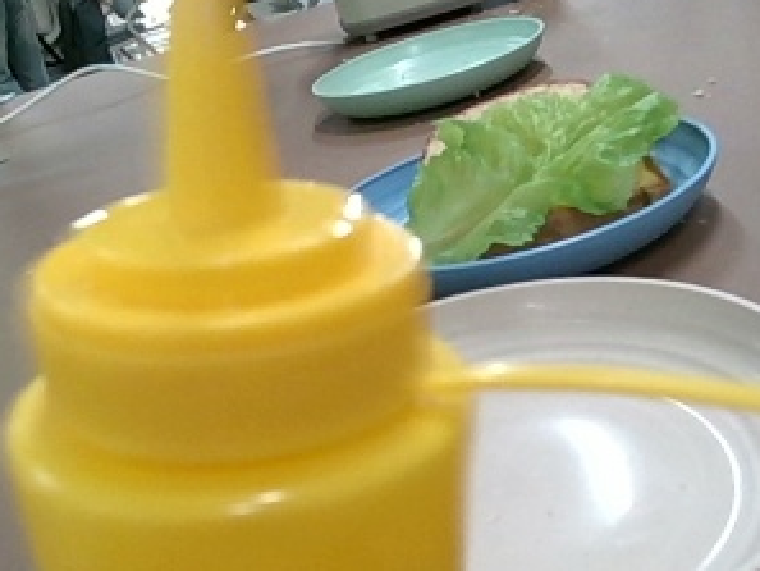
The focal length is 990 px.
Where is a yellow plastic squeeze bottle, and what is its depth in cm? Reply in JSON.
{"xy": [236, 446], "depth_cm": 8.4}
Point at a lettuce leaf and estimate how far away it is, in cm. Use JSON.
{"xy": [548, 152], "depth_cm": 47.9}
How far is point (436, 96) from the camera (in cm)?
76.2
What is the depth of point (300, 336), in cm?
8.2
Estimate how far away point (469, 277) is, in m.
0.414
